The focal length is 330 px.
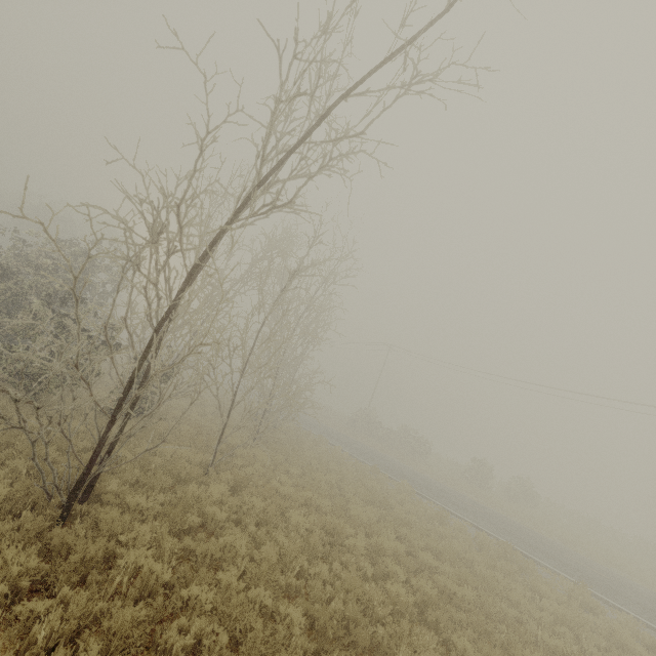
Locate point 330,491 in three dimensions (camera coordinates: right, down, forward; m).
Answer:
(0.10, 6.56, 13.16)

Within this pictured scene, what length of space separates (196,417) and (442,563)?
12548mm

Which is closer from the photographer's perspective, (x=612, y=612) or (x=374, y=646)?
(x=374, y=646)

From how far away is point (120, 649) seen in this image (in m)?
4.06

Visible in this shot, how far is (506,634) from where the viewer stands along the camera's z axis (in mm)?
7137

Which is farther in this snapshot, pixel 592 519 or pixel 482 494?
pixel 592 519

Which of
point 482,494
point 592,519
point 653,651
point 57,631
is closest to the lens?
point 57,631

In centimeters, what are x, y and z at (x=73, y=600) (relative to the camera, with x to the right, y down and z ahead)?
(-345, 368, 444)

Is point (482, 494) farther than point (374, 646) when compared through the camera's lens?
Yes

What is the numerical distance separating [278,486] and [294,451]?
5.25 m

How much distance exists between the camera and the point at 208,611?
526cm

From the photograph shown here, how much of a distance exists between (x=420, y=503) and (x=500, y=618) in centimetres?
725

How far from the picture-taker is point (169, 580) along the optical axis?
5.52 metres

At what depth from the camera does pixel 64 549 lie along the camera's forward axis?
16.7 feet

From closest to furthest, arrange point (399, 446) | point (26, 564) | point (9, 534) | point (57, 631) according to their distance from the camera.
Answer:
point (57, 631)
point (26, 564)
point (9, 534)
point (399, 446)

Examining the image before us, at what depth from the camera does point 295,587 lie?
6746 mm

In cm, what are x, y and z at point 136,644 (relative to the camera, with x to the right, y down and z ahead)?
(-255, 422, 438)

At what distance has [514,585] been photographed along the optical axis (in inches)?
408

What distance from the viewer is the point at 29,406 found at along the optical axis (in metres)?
10.5

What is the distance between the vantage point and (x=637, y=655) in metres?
8.75

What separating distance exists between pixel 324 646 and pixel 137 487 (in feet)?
18.6

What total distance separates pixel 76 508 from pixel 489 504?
2650 cm
